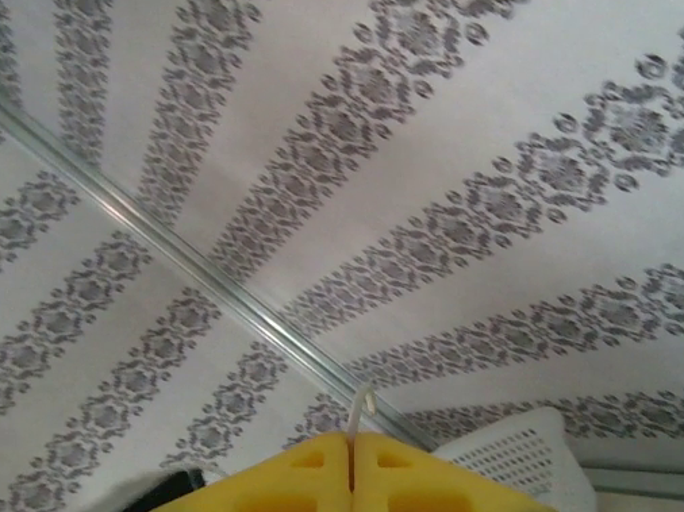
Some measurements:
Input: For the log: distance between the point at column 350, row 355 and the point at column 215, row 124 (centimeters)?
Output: ~41.0 centimeters
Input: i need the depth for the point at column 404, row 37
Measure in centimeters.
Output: About 34.8 centimeters.
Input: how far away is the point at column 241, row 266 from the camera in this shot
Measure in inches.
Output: I'd estimate 30.4 inches.
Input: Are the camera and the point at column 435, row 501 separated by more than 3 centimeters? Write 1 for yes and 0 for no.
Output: 1
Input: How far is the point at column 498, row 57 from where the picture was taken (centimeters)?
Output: Approximately 32.3 centimeters.
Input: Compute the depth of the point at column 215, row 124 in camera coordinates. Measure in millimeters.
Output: 546 millimeters or so.
